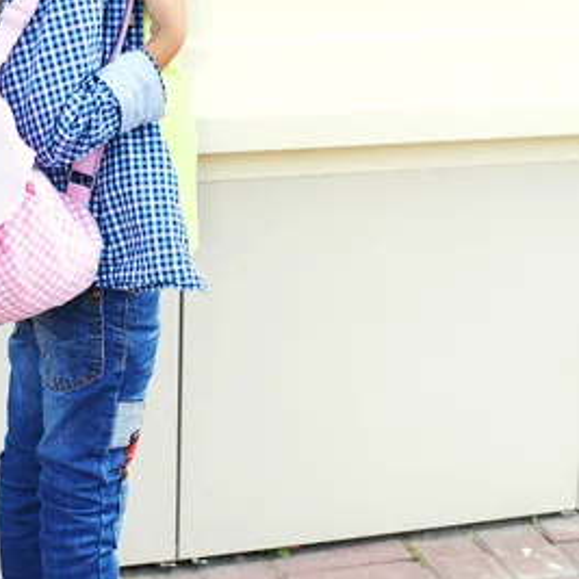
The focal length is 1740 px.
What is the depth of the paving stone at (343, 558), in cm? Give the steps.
Edges: (276, 567), (408, 548)
True size ~ 29.0 cm
Size in pixels = sqrt((408 - 276)**2 + (567 - 548)**2) = 133 px
Depth = focal length * true size / size in pixels = 1740 * 29.0 / 133 = 379.4 cm
